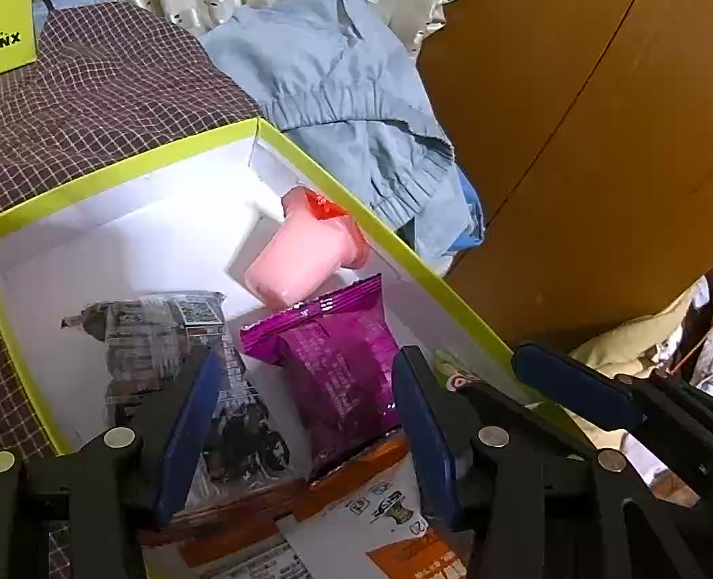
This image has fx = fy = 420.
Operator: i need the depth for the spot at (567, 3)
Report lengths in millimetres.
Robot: The camera is 525 mm from the spot at (567, 3).
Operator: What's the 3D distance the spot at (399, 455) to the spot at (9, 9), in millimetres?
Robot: ~371 mm
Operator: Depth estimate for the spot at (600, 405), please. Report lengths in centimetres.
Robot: Somewhere near 14.0 cm.
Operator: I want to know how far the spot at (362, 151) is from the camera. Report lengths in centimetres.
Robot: 44.4 cm.
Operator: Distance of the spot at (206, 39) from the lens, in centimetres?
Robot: 43.8 cm or so.
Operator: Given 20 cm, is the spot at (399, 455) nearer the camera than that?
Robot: yep
